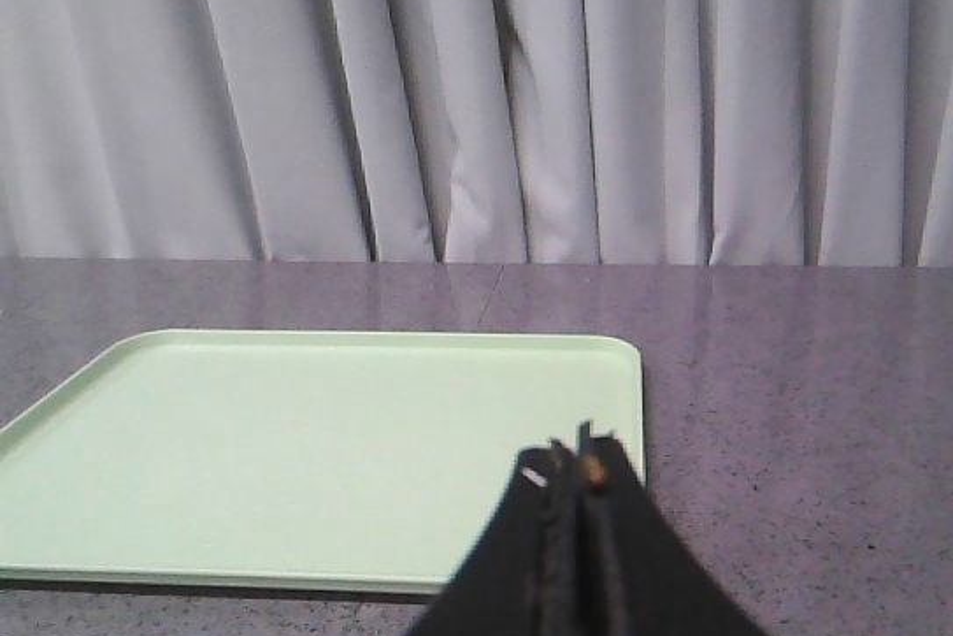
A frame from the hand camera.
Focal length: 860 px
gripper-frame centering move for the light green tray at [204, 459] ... 20.5 centimetres to the left / 20.1 centimetres down
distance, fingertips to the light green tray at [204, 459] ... 43.4 centimetres
